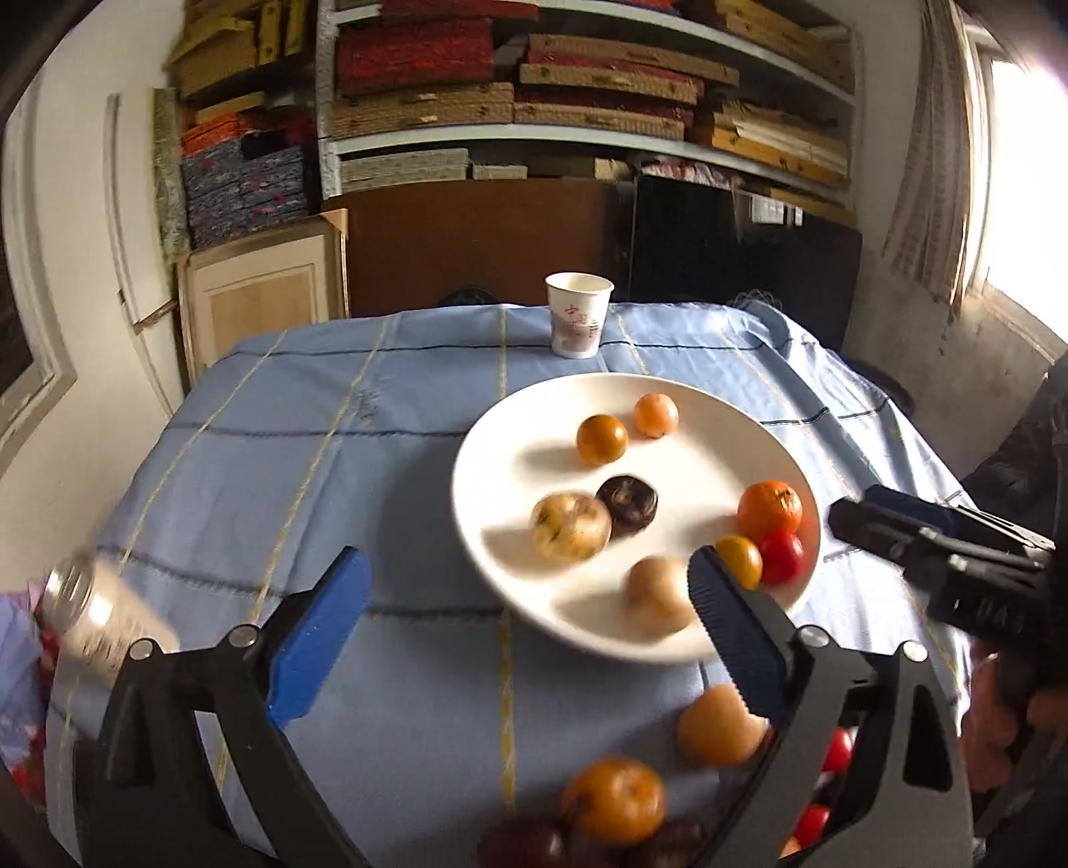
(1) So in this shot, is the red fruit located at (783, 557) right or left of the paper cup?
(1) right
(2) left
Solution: (1)
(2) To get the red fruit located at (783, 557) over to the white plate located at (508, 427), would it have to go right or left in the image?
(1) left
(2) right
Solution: (1)
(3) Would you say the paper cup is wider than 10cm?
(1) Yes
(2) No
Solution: (2)
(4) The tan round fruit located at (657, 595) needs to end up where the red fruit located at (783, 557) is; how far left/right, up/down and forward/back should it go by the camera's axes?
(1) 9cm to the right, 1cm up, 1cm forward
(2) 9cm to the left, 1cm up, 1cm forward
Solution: (1)
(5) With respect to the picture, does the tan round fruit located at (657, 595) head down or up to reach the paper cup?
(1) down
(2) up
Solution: (2)
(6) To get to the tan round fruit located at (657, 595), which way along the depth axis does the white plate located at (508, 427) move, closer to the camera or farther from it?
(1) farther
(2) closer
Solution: (2)
